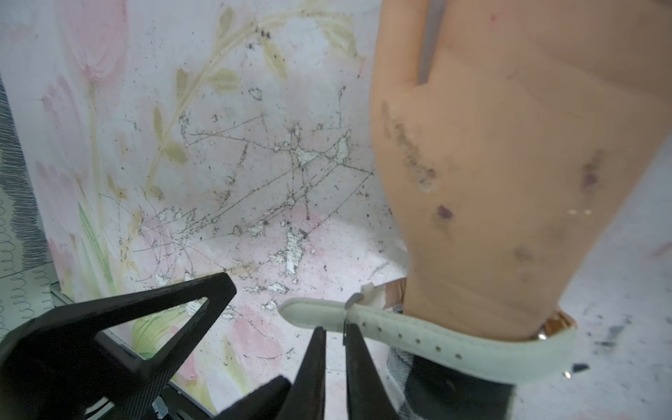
Estimate the left/right move needed to align the gripper with the slim white strap seen at (505, 362). Right: 5.7 cm.
